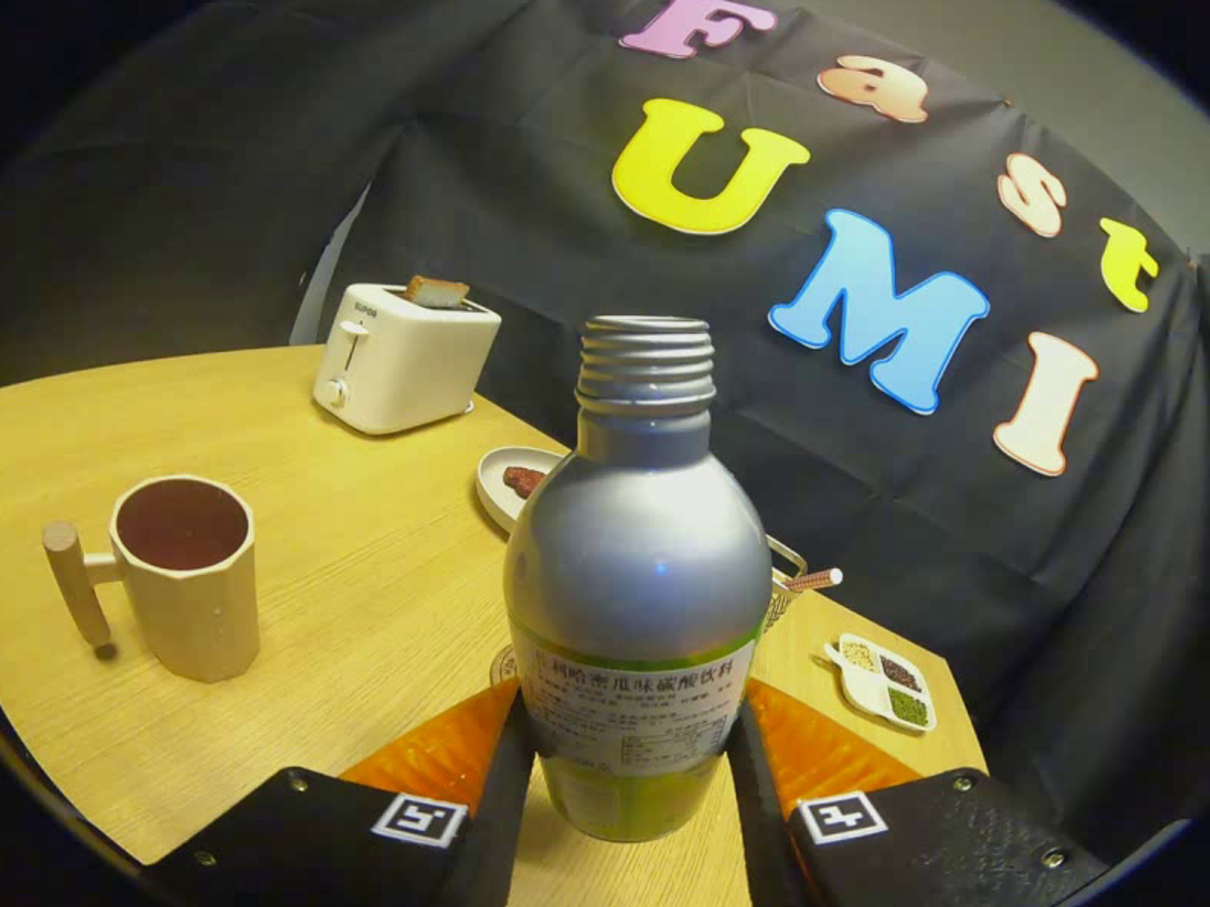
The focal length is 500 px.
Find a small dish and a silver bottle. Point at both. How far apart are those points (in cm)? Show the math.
Small dish: at (506, 476), depth ≈ 53.6 cm
Silver bottle: at (636, 558), depth ≈ 8.7 cm
Difference across the image ≈ 14.6 cm
Depth difference = 53.6 − 8.7 = 44.9 cm
Distance = √(difference across the image² + depth difference²) = √(14.6² + 44.9²) = 47.2 cm
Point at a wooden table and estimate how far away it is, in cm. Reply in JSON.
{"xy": [351, 604], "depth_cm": 29.5}
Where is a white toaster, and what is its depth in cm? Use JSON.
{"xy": [403, 354], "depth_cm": 46.7}
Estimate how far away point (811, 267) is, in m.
0.682
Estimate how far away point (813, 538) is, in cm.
77.5
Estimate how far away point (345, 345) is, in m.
0.461
